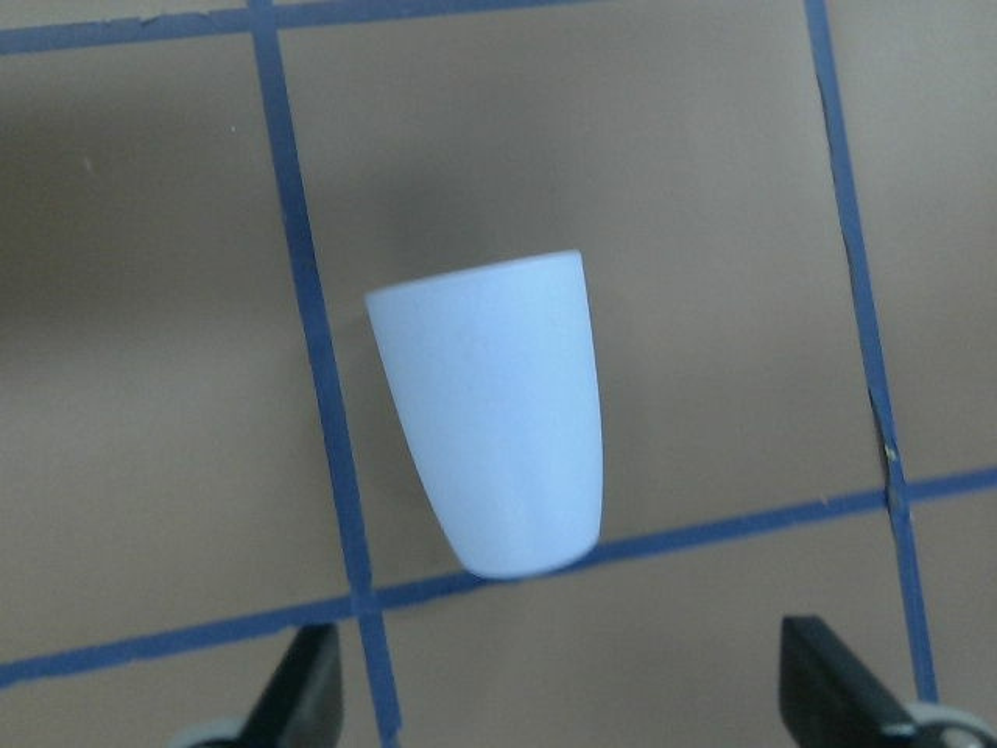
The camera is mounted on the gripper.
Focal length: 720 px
1. For a straight-on approach to the cup at (486, 346), what lateral and vertical repositioning does the gripper need first, in inches? Format: JSON Count left and down as positive.
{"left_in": 0.7, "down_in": -2.3}
2. how far ahead along the gripper direction is the cup at (486, 346)
In inches, please. Format: JSON
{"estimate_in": 3.1}
